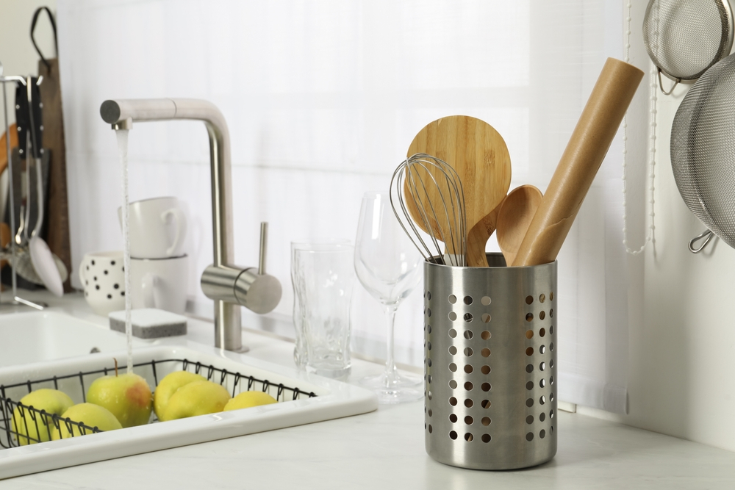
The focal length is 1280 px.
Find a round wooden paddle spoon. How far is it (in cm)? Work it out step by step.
Pixel: (473, 174)
Edges: (457, 115), (478, 265)
Span in the image = √((478 - 457)² + (265 - 115)²) = 151 px
True span ≈ 13.7 cm
Depth = focal length · true span / span in the image = 1280 · 13.7 / 151 = 116.1 cm
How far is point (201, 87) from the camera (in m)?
1.812
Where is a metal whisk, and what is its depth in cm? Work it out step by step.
Pixel: (431, 207)
Edges: (412, 156), (456, 266)
Span in the image = √((456 - 412)² + (266 - 156)²) = 118 px
True span ≈ 10.9 cm
Depth = focal length · true span / span in the image = 1280 · 10.9 / 118 = 118.2 cm
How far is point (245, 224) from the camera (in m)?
1.738
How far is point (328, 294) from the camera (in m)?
1.446
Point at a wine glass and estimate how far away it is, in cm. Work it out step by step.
Pixel: (387, 284)
Edges: (378, 192), (399, 402)
Span in the image = √((399 - 378)² + (402 - 192)²) = 211 px
True span ≈ 22.5 cm
Depth = focal length · true span / span in the image = 1280 · 22.5 / 211 = 136.5 cm
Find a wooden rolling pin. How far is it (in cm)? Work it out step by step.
Pixel: (579, 162)
Edges: (531, 264), (628, 64)
Span in the image = √((628 - 531)² + (264 - 64)²) = 222 px
True span ≈ 18.8 cm
Depth = focal length · true span / span in the image = 1280 · 18.8 / 222 = 108.4 cm
